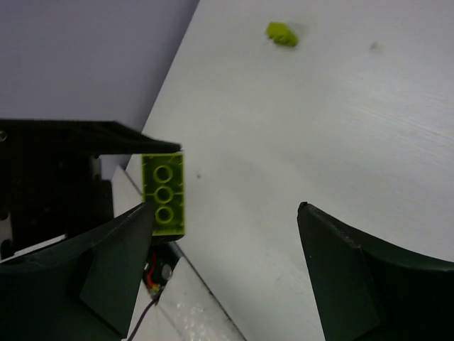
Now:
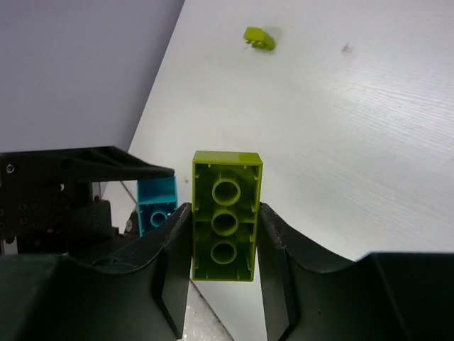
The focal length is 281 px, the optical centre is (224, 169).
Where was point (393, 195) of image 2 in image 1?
[422, 194]
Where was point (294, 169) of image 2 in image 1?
[315, 166]
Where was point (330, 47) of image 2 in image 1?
[357, 45]
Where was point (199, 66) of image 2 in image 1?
[216, 61]
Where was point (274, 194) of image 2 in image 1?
[294, 191]
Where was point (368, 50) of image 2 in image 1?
[398, 49]
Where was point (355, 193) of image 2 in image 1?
[381, 192]
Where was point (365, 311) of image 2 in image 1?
on the gripper
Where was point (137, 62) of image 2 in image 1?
[150, 55]
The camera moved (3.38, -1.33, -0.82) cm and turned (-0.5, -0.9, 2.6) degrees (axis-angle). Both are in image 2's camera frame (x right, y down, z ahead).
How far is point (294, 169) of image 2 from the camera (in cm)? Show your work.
Same point in image 1: (315, 166)
Lens distortion: small
With the camera's turn undone = (315, 166) rotated by (0.5, 0.9, -2.6) degrees = (320, 159)
Shift in x = 320 - 294 = 26 px
Pixels from centre = 320 - 224 = 96 px
Depth = (focal length * move right - pixels from centre * move ahead) / shift = (281 * 3.38 - 96 * (-0.82)) / 26 = (949.78 - (-78.72)) / 26 = 1028.5 / 26 = 39.6 cm
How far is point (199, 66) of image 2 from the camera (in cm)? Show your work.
Same point in image 1: (216, 61)
Lens distortion: small
With the camera's turn undone = (216, 61) rotated by (0.5, 0.9, -2.6) degrees = (215, 59)
Shift in x = 215 - 199 = 16 px
Pixels from centre = 215 - 224 = -9 px
Depth = (focal length * move right - pixels from centre * move ahead) / shift = (281 * 3.38 - (-9) * (-0.82)) / 16 = (949.78 - 7.38) / 16 = 942.4 / 16 = 58.9 cm
